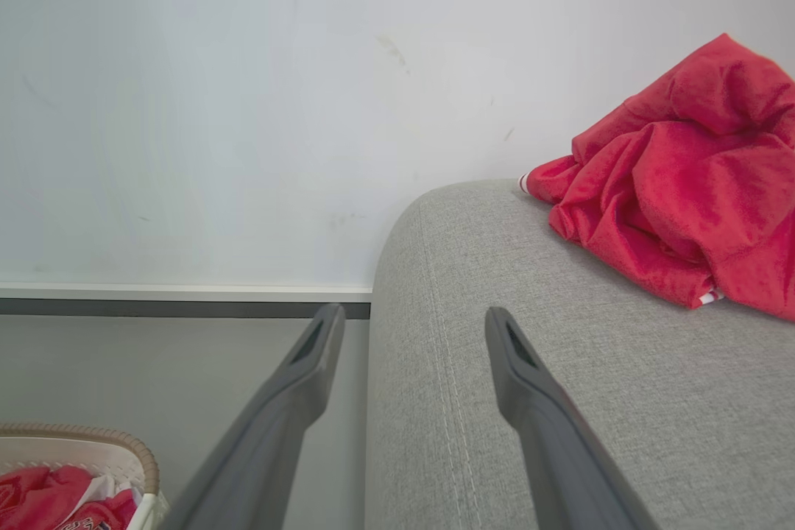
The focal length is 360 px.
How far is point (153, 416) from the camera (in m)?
0.490
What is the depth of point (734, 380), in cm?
16.4
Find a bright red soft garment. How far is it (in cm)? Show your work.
Pixel: (676, 192)
Edges: (631, 97), (794, 321)
Size in the image = √((794 − 631)² + (321 − 97)²) = 277 px
True size ≈ 16.6 cm
Depth = focal length × true size ÷ size in the image = 360 × 16.6 ÷ 277 = 21.6 cm
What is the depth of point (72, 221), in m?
0.503
